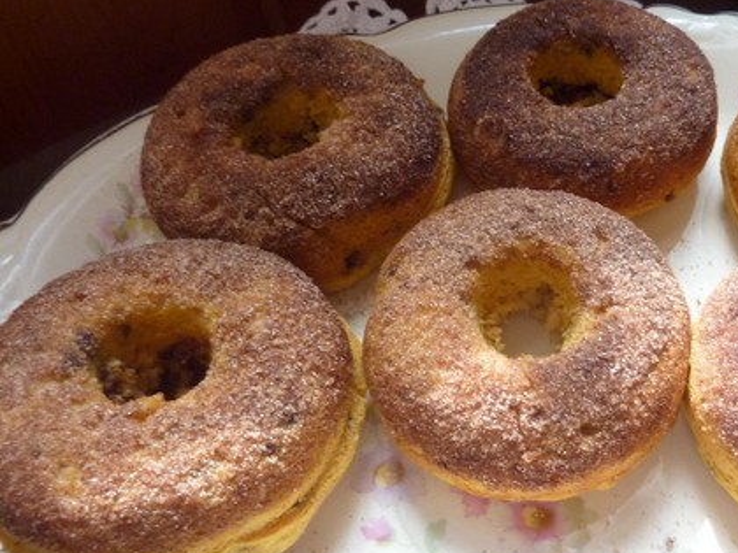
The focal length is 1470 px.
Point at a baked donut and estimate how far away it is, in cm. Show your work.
Location: (536, 388)
Endpoints: (368, 332), (687, 360)
Span in the image = √((687 - 368)² + (360 - 332)²) = 320 px
Actual span ≈ 7.9 cm
Depth = focal length · actual span / span in the image = 1470 · 7.9 / 320 = 36.3 cm
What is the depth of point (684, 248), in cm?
41.0
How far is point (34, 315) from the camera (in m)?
0.366
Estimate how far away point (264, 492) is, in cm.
34.3
